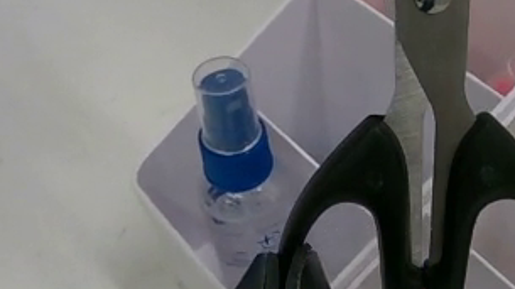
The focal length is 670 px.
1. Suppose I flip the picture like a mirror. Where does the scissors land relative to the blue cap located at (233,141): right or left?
left
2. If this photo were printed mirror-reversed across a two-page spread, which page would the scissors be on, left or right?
left
